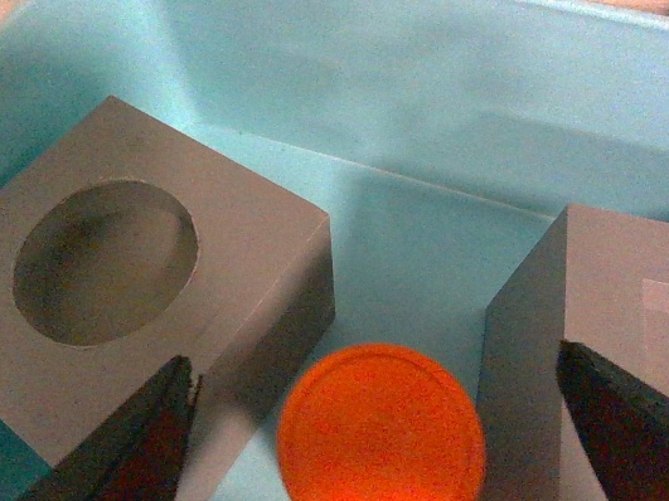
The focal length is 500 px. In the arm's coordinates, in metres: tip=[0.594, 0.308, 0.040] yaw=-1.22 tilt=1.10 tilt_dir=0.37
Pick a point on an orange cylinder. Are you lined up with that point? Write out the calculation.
Orange cylinder: pixel (381, 441)
Going straight down, the gripper lands at: (348, 400)
Error right in the picture: about 0.008 m
Error up in the picture: about -0.010 m
Picture right, in the arm's axes = (cos(yaw), sin(yaw)) = (cos(-1.22), sin(-1.22)) = (0.344, -0.939)
Picture up, in the arm's axes = (-sin(yaw), cos(yaw)) = (0.939, 0.344)
Move = error right * picture right + error up * picture up = 0.008 * (0.344, -0.939) + (-0.010) * (0.939, 0.344) = (-0.007, -0.011) m
New position = tip + move = (0.594, 0.308) + (-0.007, -0.011) = (0.587, 0.297) m
Length of the move = sqrt((-0.007)^2 + (-0.011)^2) = 0.013 m
Lined up (within 0.02 m)? 0.013 < 0.02, so yes
